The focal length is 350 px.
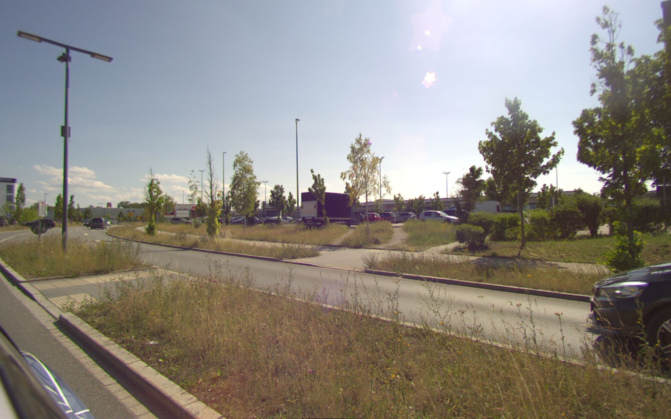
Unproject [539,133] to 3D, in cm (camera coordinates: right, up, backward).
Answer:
(877, 306, -1464)

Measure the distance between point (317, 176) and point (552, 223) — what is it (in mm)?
17996

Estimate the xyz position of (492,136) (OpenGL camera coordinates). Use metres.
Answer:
(7.29, 3.16, -15.63)

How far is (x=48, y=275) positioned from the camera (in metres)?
8.51

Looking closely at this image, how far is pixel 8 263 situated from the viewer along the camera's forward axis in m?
11.2

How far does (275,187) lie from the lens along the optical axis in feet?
122

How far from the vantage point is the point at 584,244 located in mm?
13784

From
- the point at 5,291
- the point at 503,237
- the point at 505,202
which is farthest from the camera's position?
the point at 505,202

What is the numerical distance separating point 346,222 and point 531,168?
20902mm

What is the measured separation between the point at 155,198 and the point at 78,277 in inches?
842

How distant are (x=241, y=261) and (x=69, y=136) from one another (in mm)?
7018

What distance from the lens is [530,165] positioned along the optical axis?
47.7 feet

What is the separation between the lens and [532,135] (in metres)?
14.4

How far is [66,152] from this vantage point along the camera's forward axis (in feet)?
37.5

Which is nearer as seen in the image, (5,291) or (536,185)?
(5,291)

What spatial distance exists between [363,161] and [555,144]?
10201mm

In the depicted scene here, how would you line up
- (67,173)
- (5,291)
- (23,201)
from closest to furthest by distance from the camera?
(5,291) → (67,173) → (23,201)

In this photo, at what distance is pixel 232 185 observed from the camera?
94.5 ft

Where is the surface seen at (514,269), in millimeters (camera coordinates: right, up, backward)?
(5218, -1675, -9887)

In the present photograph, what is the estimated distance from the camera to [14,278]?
8.40 metres

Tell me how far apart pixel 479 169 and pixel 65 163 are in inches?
1231

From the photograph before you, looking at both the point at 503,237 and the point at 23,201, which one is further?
the point at 23,201

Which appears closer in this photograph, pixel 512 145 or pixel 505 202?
pixel 512 145
